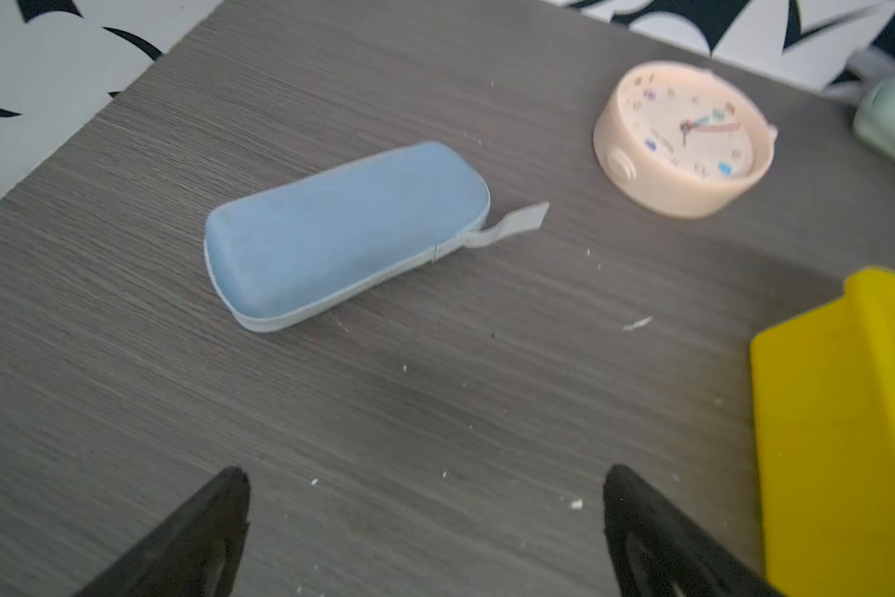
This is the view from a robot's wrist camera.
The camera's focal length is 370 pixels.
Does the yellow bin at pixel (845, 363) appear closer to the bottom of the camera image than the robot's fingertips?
No.
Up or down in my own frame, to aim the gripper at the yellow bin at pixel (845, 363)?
The gripper should go down.
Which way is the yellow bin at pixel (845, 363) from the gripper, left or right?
Right, no doubt.
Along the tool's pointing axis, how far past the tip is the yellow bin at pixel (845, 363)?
Still 0.087 m.
